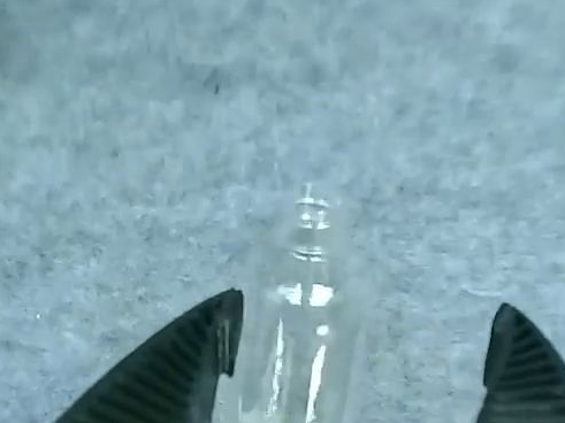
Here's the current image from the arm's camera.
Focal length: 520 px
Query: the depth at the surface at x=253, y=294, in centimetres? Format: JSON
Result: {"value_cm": 18.0}
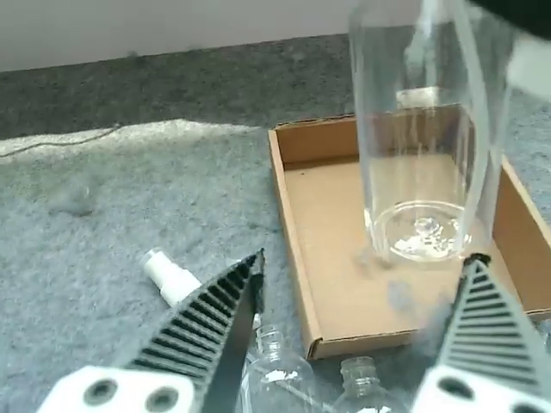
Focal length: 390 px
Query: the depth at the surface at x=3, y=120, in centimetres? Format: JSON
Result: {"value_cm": 33.7}
